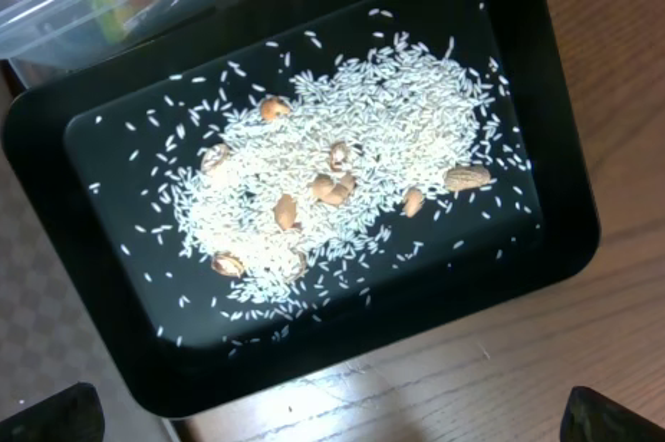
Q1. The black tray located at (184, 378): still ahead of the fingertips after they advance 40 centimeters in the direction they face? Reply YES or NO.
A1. NO.

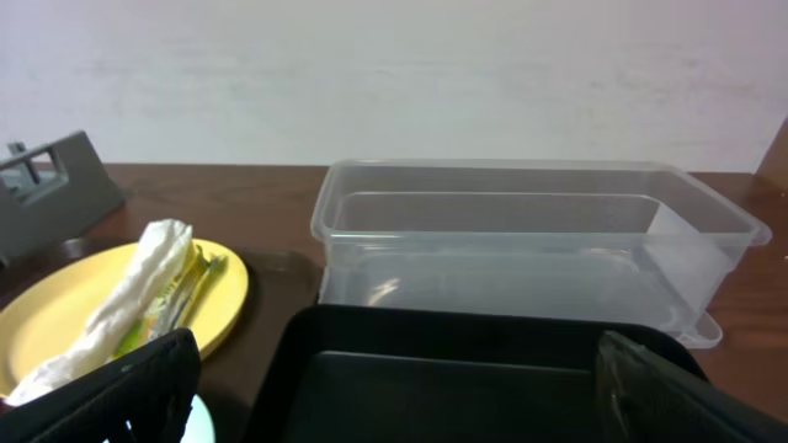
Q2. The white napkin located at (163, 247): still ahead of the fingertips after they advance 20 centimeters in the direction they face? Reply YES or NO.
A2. YES.

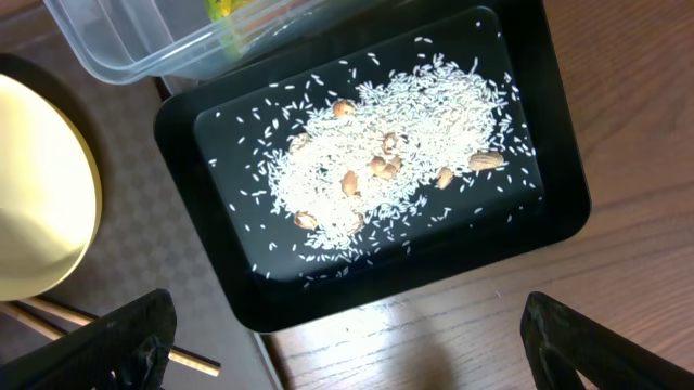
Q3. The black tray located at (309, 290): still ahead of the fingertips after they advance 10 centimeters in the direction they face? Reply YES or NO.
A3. YES.

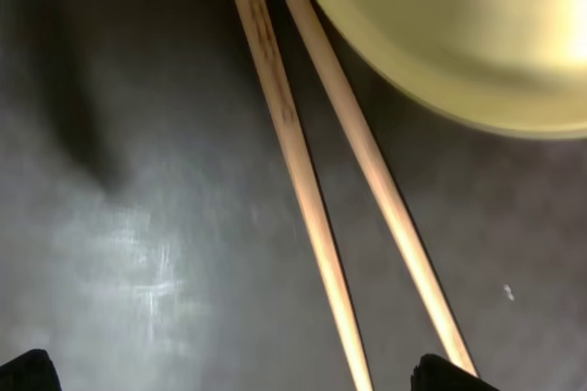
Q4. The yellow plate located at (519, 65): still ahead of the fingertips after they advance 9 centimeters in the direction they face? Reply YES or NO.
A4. NO.

